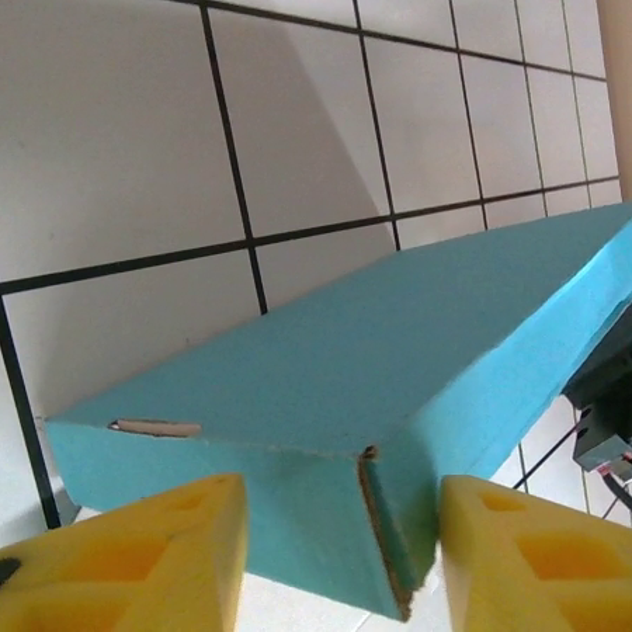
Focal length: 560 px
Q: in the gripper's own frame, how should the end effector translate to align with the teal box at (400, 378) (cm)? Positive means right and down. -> [1.2, -0.8]
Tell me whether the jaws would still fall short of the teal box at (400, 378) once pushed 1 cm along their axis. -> Yes.
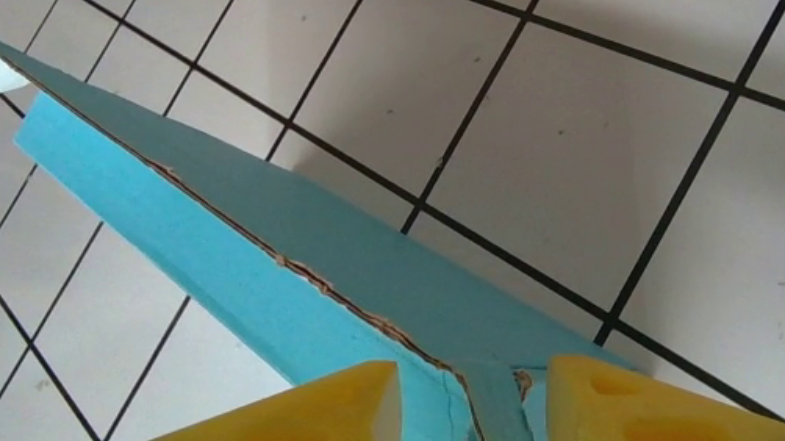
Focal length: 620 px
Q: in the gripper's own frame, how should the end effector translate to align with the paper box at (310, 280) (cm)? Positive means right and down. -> [-2.9, -0.4]
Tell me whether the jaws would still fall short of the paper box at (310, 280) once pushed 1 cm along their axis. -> Yes.
